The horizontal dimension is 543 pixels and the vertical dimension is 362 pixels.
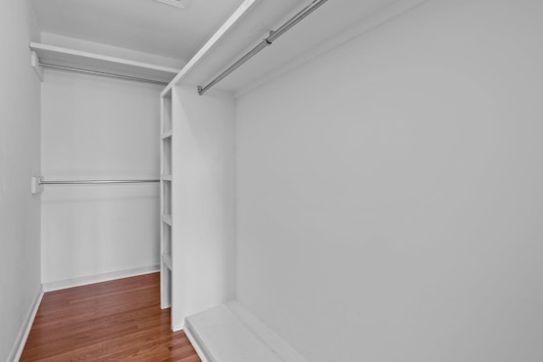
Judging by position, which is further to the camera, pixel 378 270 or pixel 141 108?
pixel 141 108

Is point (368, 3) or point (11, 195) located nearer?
point (368, 3)

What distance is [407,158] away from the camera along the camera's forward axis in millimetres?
1193

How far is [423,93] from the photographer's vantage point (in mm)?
1131

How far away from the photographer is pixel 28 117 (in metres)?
2.35

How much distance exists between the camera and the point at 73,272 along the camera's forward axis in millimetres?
3202

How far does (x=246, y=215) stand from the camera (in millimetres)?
2438

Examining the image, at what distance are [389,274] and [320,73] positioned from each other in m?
1.10

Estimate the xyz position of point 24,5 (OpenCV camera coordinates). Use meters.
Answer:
(-1.76, -1.26, 2.15)

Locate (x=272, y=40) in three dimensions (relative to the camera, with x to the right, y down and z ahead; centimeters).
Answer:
(1, -69, 145)

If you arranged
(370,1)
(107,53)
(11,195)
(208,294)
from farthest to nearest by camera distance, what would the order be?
(107,53)
(208,294)
(11,195)
(370,1)

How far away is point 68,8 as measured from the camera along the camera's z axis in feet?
8.11

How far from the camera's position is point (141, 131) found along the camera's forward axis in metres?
3.50

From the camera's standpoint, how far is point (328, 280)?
5.28 ft

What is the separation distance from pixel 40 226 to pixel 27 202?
35.2 inches

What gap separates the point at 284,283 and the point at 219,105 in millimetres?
1531

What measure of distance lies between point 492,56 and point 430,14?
31 centimetres

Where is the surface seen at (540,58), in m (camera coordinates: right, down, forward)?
(0.77, -0.35, 0.82)

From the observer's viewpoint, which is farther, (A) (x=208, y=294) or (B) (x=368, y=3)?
(A) (x=208, y=294)

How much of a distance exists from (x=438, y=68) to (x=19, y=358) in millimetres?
2911

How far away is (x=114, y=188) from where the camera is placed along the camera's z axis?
11.2 feet

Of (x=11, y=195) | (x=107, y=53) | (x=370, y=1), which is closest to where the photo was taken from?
(x=370, y=1)

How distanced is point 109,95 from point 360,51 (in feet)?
9.69
